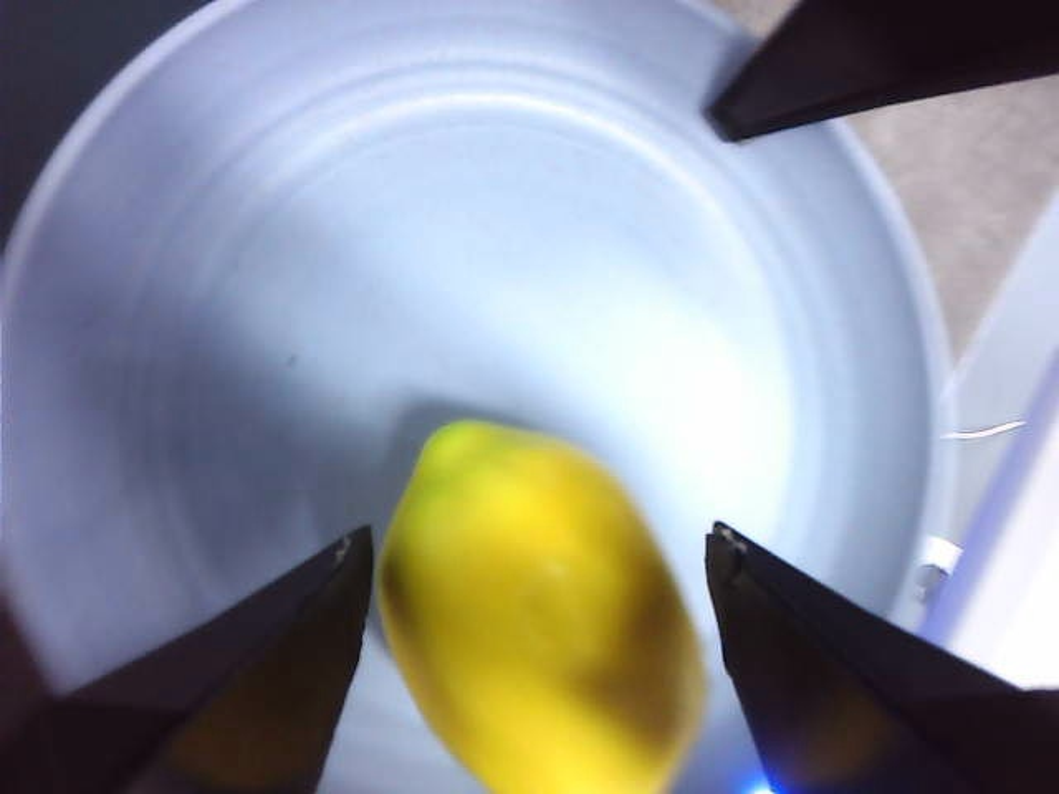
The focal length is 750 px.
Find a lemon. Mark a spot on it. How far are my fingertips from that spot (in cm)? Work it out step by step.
Where the fingertips would meet: pixel (541, 549), depth ≈ 13.3 cm
Lemon: pixel (538, 636), depth ≈ 13.2 cm
Ahead = object depth - fingertip depth = 13.2 - 13.3 = -0.1 cm
Right of the fingertips ≈ -0.1 cm
Down from the fingertips ≈ 1.5 cm
Distance = √(ahead² + right² + down²) = √((-0.1)² + (-0.1)² + 1.5²) = 1.5 cm
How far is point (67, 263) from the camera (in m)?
0.145
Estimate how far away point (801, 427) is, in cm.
19.5
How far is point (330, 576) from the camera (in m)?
0.109
